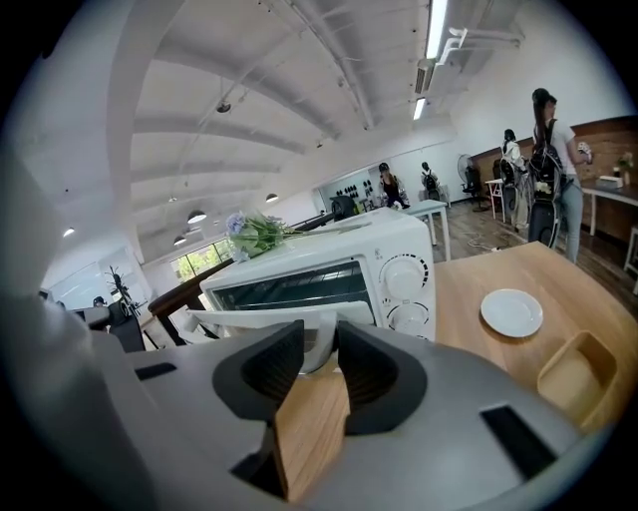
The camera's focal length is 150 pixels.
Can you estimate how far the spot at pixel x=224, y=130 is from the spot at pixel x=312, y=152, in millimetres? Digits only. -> 3677
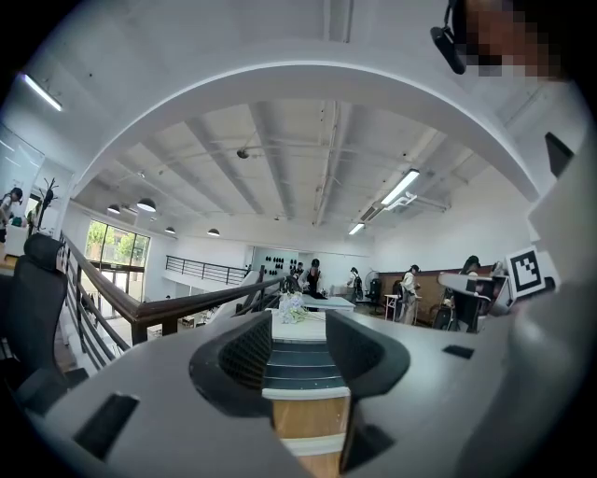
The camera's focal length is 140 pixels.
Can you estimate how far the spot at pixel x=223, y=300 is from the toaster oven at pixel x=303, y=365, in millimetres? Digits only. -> 746
